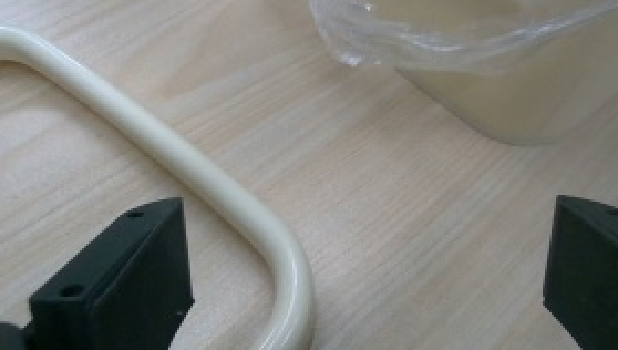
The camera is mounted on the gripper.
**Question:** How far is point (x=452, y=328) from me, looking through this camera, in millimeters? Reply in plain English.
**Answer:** Estimated at 131 mm.

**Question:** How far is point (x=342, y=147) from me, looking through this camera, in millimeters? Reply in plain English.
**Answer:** Estimated at 165 mm.

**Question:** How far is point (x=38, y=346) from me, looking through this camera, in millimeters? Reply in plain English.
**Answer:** Estimated at 65 mm.

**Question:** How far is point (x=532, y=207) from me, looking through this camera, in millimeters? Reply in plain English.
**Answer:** Estimated at 154 mm.

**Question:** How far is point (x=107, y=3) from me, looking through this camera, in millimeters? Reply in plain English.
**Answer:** Estimated at 200 mm.

